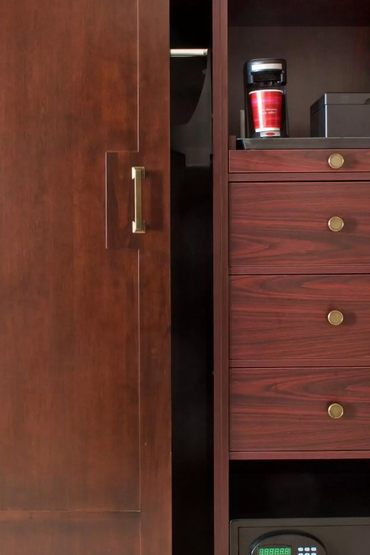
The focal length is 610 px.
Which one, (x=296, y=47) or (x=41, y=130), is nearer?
(x=41, y=130)

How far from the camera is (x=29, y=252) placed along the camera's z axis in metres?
1.40

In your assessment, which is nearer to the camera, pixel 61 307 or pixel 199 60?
pixel 61 307

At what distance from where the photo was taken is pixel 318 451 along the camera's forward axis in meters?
1.44

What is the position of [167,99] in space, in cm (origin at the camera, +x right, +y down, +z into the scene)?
(-4, -40, 136)

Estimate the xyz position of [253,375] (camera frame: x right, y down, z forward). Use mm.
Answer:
(159, 226, 1430)

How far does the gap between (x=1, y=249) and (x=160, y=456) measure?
1.93ft

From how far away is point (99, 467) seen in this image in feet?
4.68

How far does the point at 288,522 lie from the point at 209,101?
114cm

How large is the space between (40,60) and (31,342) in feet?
2.08

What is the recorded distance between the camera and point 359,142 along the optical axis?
4.62 ft

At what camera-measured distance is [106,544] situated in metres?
1.44

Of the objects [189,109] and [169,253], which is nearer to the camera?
[169,253]

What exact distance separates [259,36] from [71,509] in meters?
1.36

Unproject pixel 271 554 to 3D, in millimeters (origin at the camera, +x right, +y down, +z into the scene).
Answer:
(203, 642, 1470)

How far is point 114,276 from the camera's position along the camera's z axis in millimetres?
1397

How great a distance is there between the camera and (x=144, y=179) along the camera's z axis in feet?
4.51

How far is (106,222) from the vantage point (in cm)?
137

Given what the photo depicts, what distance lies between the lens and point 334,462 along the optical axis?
6.01ft

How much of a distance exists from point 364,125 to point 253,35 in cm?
51

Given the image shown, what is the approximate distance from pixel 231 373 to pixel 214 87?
2.17 ft
